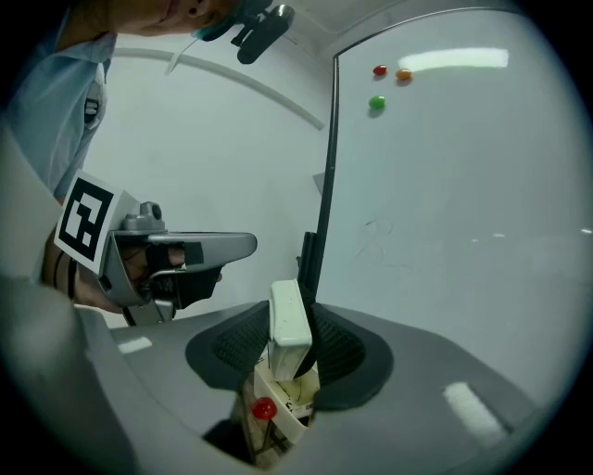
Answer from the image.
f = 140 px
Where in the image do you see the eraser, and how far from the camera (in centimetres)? [289, 334], 8.3 cm
